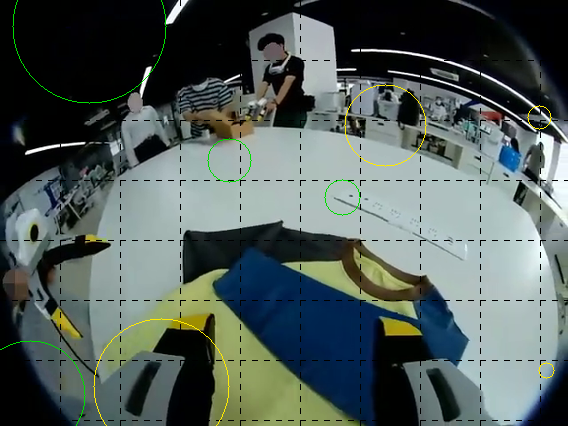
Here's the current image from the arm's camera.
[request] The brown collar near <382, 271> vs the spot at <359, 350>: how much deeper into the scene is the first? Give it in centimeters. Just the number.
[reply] 7.5
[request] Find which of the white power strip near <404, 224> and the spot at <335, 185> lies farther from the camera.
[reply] spot at <335, 185>
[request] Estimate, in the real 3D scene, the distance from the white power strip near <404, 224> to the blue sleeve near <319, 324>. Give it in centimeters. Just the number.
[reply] 24.4
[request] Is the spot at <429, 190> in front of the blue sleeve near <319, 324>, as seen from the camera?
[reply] no
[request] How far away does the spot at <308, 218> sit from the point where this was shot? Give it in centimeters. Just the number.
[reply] 33.8
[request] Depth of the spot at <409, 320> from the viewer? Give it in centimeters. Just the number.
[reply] 17.0
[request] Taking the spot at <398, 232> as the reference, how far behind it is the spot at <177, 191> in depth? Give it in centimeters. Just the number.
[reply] 20.8
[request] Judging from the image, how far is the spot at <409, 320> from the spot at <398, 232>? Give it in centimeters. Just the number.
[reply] 16.5
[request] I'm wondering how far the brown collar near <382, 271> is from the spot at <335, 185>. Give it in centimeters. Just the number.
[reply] 25.6
